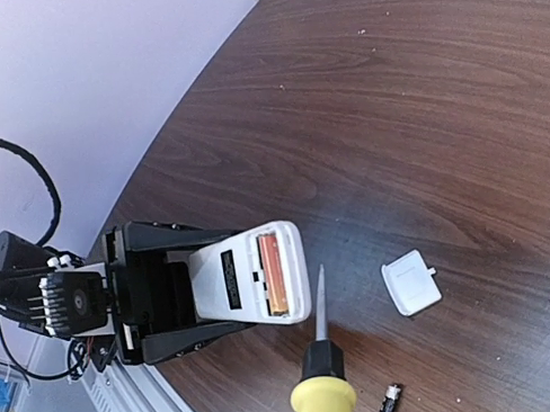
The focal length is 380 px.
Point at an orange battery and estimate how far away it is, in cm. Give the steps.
Location: (269, 252)
Opposite edges: (266, 234), (279, 314)
Size in pixels = √((279 - 266)² + (314 - 234)²) = 81 px
Real size ≈ 4.4 cm
Distance from the camera = focal length · real size / size in pixels = 380 · 4.4 / 81 = 20.6 cm
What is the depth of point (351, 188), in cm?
38.0
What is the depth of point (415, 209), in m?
0.335
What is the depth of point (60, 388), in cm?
53.2
